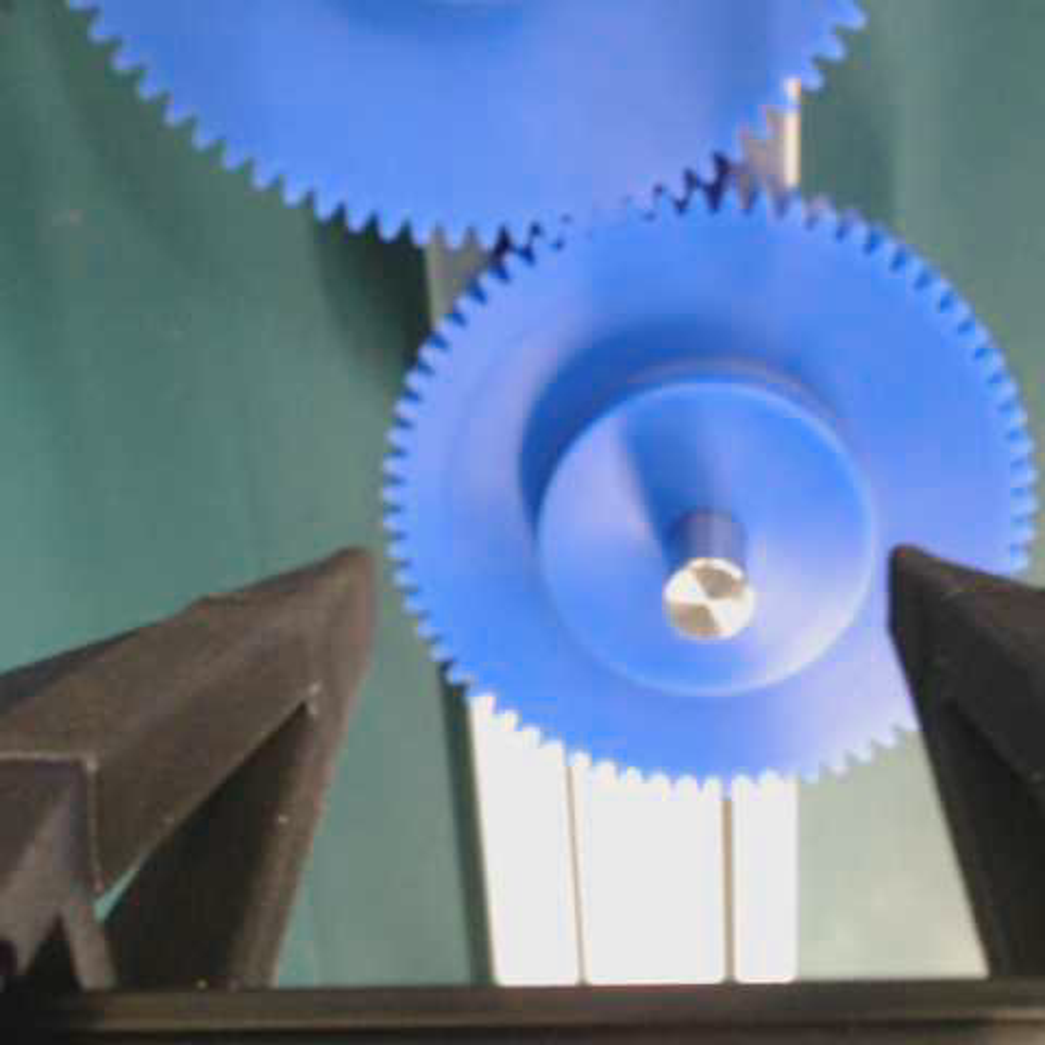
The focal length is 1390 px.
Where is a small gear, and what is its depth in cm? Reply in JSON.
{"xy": [675, 436], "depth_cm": 20.1}
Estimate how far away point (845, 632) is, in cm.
22.0
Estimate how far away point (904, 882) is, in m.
0.304
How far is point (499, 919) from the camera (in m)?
0.274
